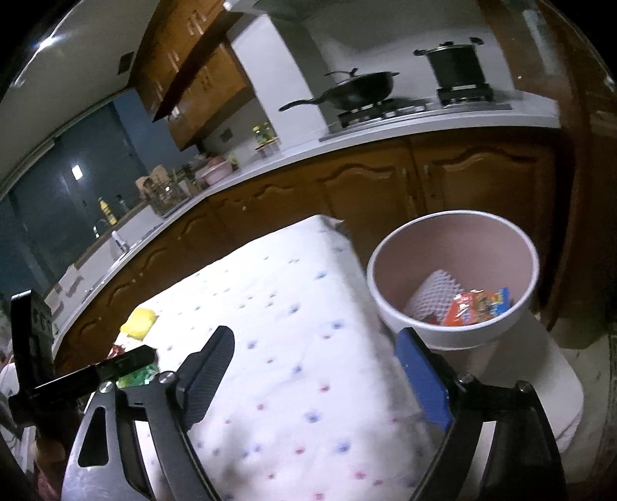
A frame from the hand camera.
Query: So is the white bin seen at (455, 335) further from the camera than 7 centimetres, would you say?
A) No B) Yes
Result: B)
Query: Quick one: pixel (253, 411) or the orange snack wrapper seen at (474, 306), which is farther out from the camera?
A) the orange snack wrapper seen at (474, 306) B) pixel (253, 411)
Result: A)
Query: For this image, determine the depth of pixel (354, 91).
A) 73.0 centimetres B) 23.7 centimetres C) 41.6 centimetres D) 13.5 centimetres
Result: A)
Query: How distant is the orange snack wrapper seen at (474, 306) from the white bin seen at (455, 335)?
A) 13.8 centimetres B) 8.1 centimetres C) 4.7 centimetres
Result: A)
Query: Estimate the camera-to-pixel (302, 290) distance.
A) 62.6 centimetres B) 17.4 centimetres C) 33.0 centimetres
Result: C)
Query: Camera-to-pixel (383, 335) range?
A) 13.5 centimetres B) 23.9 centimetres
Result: B)
